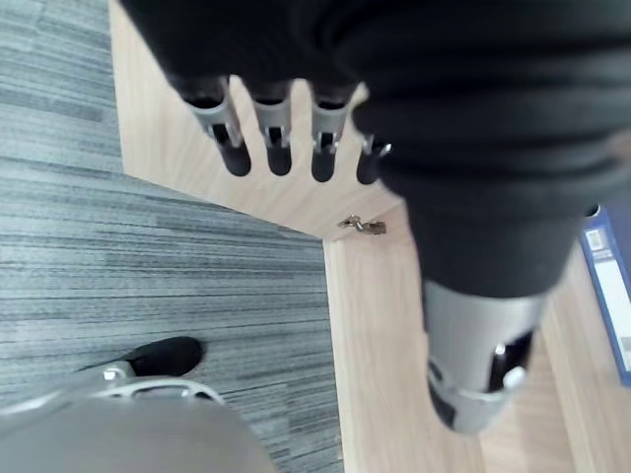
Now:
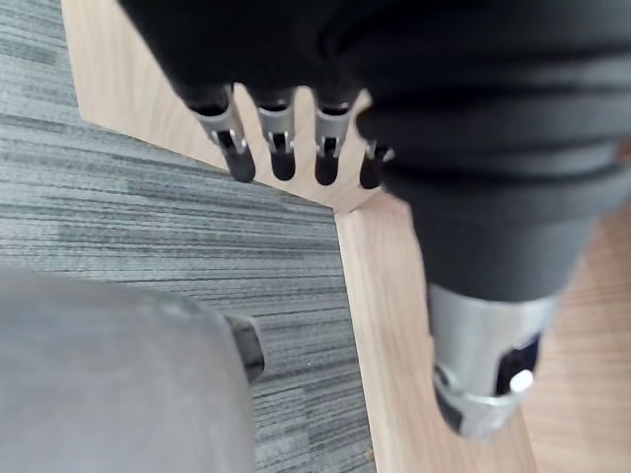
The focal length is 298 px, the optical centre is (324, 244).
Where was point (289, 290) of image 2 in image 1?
[280, 304]
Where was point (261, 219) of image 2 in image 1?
[260, 245]
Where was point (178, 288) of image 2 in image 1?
[192, 302]
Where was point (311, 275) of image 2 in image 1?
[299, 292]
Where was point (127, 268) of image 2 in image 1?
[155, 286]
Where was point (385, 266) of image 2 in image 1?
[361, 288]
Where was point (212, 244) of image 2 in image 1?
[219, 267]
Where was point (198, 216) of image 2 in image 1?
[210, 244]
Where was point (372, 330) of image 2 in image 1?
[345, 340]
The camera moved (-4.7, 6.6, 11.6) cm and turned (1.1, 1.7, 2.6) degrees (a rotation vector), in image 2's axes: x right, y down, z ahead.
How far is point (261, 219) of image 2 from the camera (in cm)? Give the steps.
Same point in image 1: (260, 245)
Lens distortion: small
Without the rotation = (260, 245) rotated by (-1.1, -1.7, -2.6) degrees = (251, 254)
Parallax in y = 254 - 219 = 35 px
Pixels from centre = 254 - 244 = 10 px
Depth = (focal length · move down - pixels from centre · move ahead) / parallax = (298 · 6.6 - 10 · 11.6) / 35 = (1966.8 - 116) / 35 = 1850.8 / 35 = 52.9 cm
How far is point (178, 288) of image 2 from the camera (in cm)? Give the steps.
Same point in image 1: (192, 302)
Lens distortion: small
Without the rotation = (192, 302) rotated by (-1.1, -1.7, -2.6) degrees = (184, 315)
Parallax in y = 315 - 288 = 27 px
Pixels from centre = 315 - 244 = 71 px
Depth = (focal length · move down - pixels from centre · move ahead) / parallax = (298 · 6.6 - 71 · 11.6) / 27 = (1966.8 - 823.6) / 27 = 1143.2 / 27 = 42.3 cm
